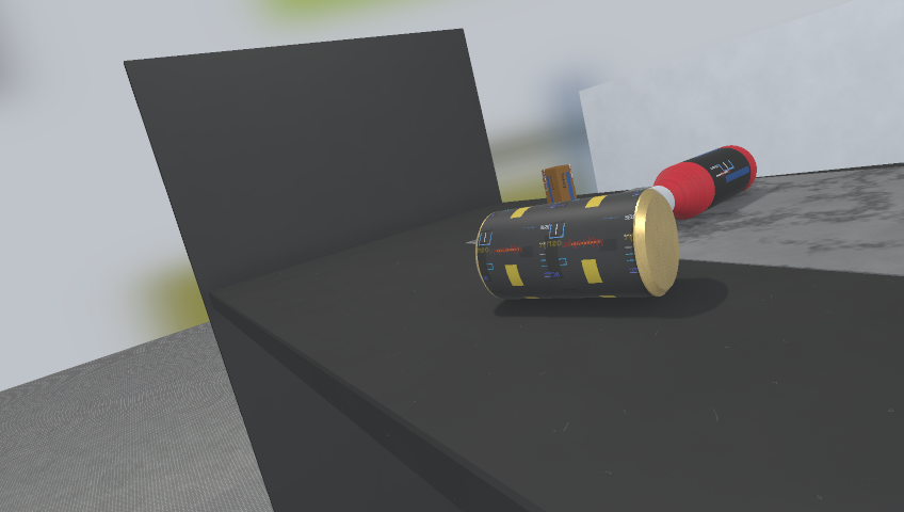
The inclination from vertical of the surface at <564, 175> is 0 deg.
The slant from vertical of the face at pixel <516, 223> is 53 deg.
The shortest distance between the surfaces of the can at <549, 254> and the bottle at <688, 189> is 131 mm.
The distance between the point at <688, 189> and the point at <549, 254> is 229 mm.
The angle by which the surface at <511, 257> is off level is 80 deg.
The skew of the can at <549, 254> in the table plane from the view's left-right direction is 39 deg.
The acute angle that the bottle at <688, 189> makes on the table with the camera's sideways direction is 39 deg.
